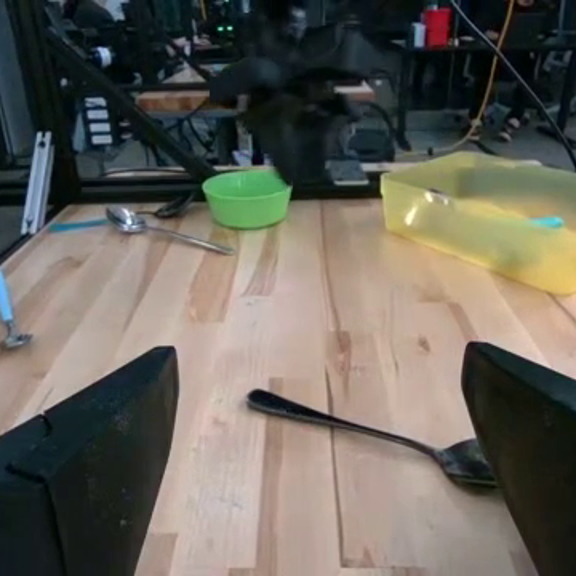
The TCP must translate sideways to align with the spoon at (463,463), by 10 cm right.
Counting only the direction the gripper points, the spoon at (463,463) is ahead of the jaw tips by 16 cm.
Aiming the end effector at the spoon at (463,463) requires, in the camera image, a move down.
